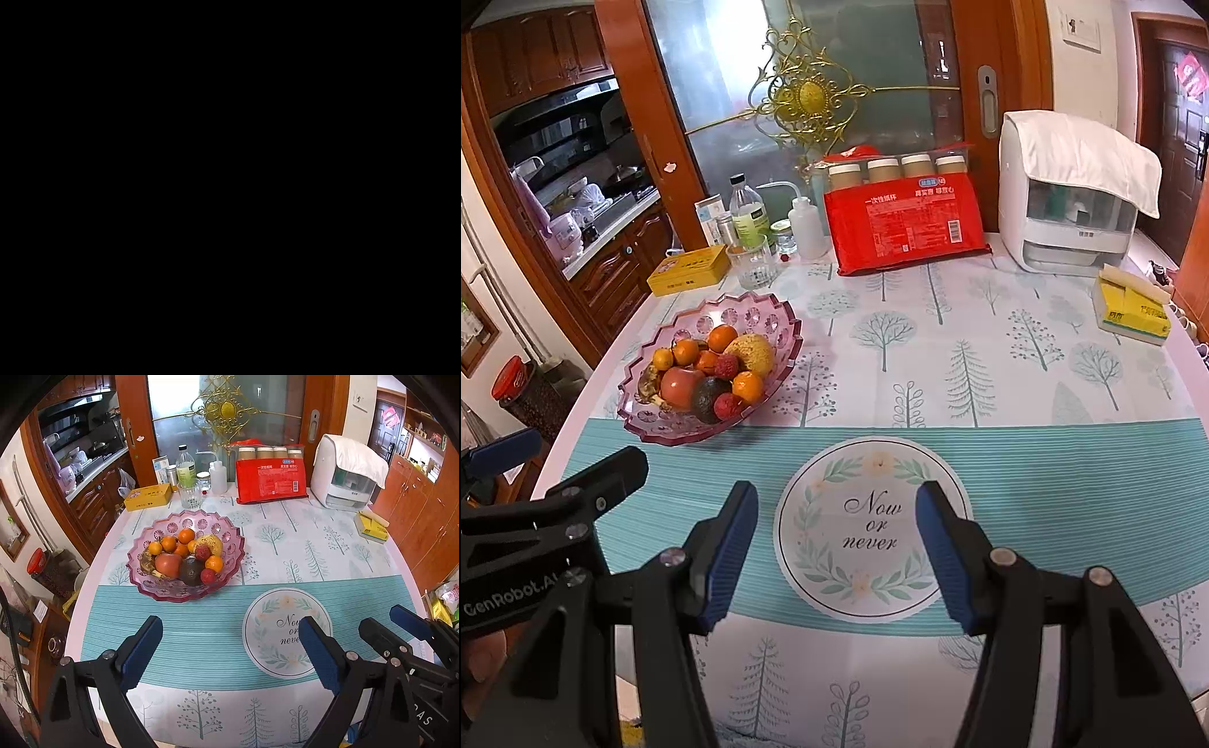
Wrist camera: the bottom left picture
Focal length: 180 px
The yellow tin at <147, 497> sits 58.0 centimeters from the camera.
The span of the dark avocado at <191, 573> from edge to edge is 4.5 centimeters.
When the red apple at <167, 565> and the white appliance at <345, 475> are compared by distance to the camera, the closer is the red apple.
